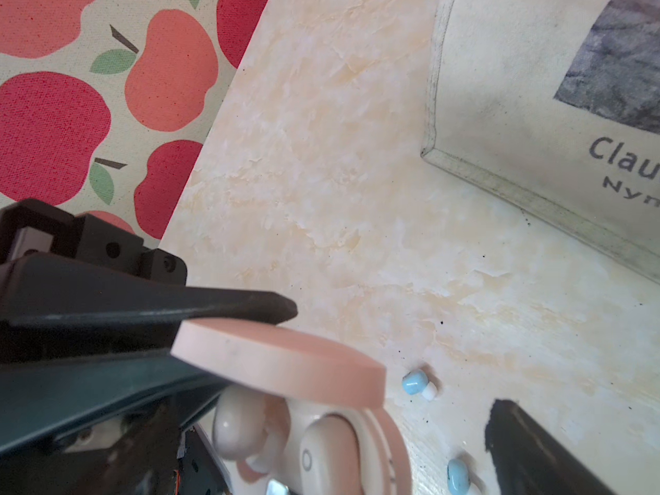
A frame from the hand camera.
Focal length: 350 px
distance gripper fingertips→the pink lid, in metres? Digits only.
Answer: 0.035
